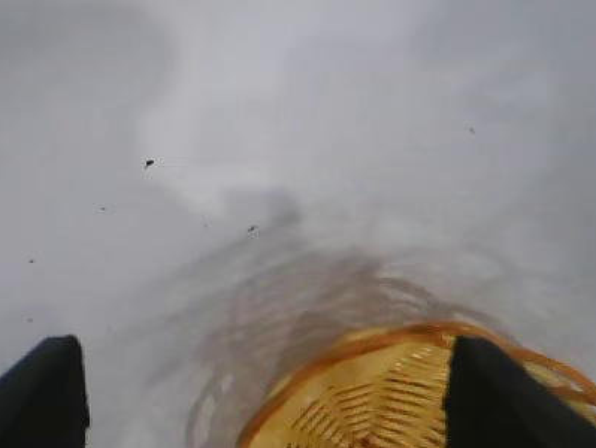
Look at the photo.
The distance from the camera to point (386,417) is 24cm.
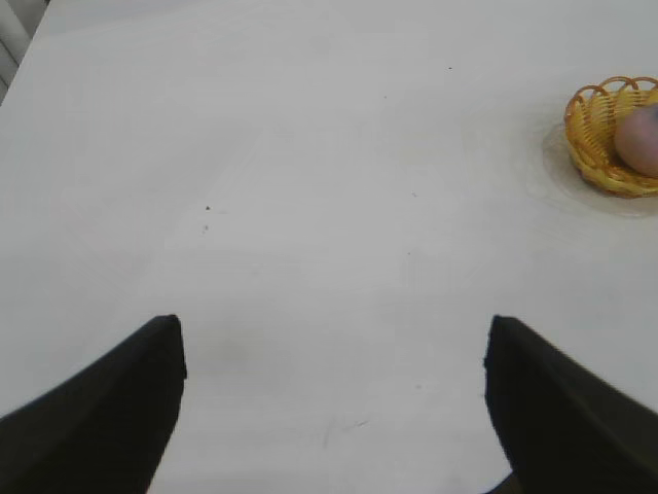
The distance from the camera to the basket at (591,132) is 46cm.
